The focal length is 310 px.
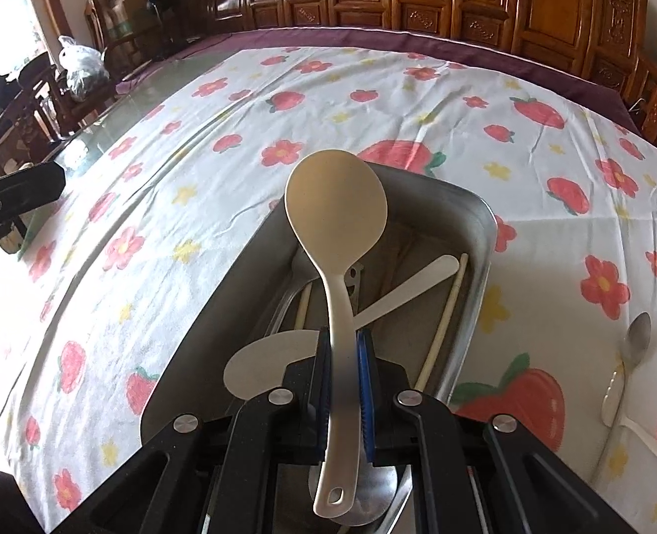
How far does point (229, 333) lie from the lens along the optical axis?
16.7cm

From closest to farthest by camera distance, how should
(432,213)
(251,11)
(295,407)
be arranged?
(295,407) < (432,213) < (251,11)

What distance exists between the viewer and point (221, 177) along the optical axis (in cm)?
28.4

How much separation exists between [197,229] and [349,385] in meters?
0.204

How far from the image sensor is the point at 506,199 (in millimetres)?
226

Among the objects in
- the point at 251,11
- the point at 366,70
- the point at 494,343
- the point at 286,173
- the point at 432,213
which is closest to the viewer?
the point at 494,343

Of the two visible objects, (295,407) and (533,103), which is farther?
(533,103)

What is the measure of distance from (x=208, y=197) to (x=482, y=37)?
3.467 ft

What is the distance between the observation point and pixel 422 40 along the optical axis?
0.752 meters

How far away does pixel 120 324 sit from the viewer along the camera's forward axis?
0.684 ft

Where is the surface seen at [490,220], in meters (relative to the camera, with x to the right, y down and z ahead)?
(0.090, -0.026, 0.154)

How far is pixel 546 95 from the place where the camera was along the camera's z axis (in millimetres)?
325

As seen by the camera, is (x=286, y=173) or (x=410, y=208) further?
(x=286, y=173)

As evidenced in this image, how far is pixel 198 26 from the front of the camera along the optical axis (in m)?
1.196

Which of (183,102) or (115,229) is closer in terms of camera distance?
(115,229)

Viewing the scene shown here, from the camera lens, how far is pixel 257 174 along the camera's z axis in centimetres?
27.8

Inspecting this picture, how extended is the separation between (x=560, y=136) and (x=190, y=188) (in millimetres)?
430

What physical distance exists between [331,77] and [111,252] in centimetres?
36.3

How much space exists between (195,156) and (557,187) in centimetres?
38.8

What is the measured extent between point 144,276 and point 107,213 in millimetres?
141

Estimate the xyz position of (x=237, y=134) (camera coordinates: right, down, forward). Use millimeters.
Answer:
(-108, -155, 326)

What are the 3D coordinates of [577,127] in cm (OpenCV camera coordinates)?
(33.6, -19.1, 28.0)

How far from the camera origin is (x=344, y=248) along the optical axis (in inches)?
5.74
